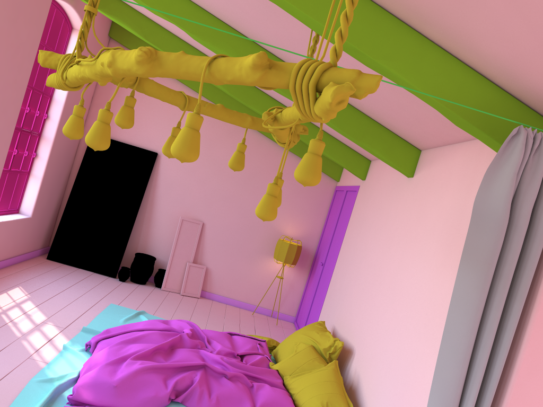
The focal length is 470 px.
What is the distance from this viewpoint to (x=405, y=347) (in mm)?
3722

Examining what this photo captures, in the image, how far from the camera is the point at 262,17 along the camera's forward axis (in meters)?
3.82

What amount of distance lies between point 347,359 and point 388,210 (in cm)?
167

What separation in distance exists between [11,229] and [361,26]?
584 centimetres

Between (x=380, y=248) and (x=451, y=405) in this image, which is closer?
(x=451, y=405)

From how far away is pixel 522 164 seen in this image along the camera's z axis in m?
2.44

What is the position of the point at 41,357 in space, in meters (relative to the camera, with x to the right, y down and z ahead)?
(-2.14, 1.38, 4.37)

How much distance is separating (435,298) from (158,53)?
8.86 ft

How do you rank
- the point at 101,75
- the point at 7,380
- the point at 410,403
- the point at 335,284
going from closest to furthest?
1. the point at 101,75
2. the point at 410,403
3. the point at 7,380
4. the point at 335,284

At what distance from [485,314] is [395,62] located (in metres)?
1.45

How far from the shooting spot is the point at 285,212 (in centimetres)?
835

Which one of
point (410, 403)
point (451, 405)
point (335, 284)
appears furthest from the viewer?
point (335, 284)

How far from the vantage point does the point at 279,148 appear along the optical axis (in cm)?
829

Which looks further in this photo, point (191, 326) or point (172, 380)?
point (191, 326)

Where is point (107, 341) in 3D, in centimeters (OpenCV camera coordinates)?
(-162, 130, 464)

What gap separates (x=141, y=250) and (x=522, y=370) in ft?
22.3

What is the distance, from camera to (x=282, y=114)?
2020mm

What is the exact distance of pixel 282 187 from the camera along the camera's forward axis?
8325 mm

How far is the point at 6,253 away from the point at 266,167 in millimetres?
4237

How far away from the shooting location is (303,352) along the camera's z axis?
484 cm

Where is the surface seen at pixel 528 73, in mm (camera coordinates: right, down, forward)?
(1307, -688, 2387)

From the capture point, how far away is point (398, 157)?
468cm
